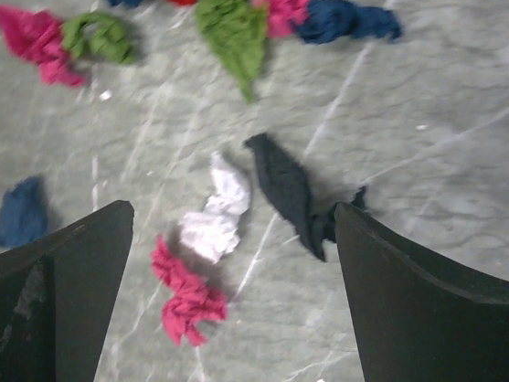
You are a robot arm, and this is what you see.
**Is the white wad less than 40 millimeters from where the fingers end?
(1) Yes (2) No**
2

